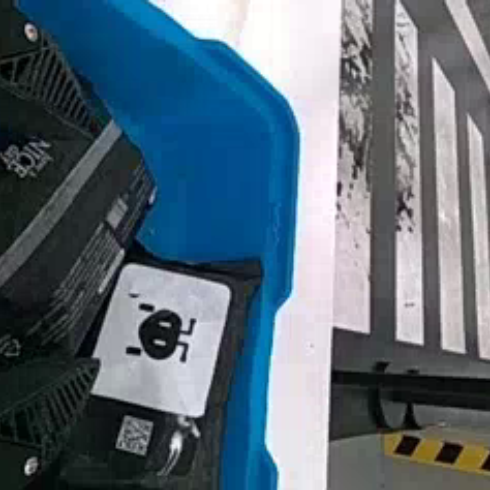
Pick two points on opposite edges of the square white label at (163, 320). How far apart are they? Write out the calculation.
Actual size ≈ 5.9 cm
Edge pixels: (143, 406), (175, 273)
Size in the image = √((175 − 143)² + (406 − 273)²) = 137 px
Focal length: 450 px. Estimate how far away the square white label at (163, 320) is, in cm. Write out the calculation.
Distance = focal length × actual size ÷ size in the image = 450 × 5.9 ÷ 137 = 19.4 cm
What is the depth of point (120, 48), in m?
0.216
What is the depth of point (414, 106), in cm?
299.0
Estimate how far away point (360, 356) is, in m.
2.022
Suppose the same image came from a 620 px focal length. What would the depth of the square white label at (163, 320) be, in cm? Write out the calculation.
Distance = focal length × actual size ÷ size in the image = 620 × 5.9 ÷ 137 = 26.7 cm
